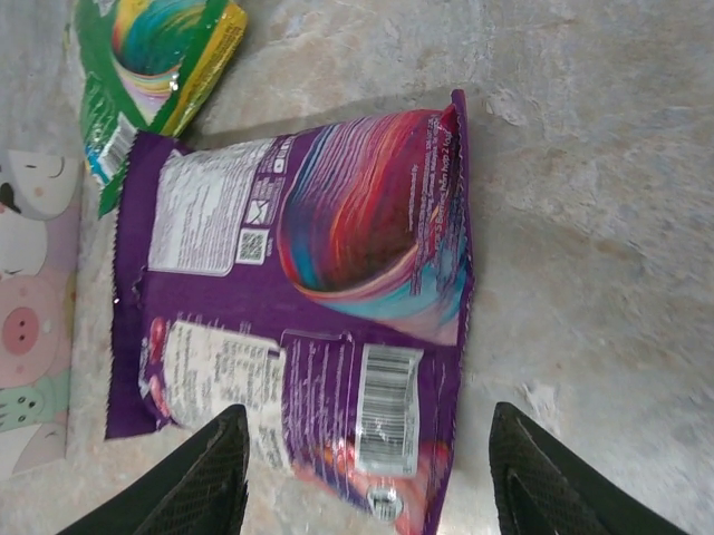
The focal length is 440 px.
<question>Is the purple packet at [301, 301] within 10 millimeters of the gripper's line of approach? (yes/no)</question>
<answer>No</answer>
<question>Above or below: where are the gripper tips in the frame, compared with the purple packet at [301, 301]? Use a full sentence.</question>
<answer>In the frame, the gripper tips are below the purple packet at [301, 301].</answer>
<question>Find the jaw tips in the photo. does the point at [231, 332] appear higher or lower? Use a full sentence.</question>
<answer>In the photo, the point at [231, 332] appears higher than the jaw tips.</answer>
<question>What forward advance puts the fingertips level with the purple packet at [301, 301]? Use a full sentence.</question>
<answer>To be level with the purple packet at [301, 301], the gripper must still advance 45 millimeters.</answer>
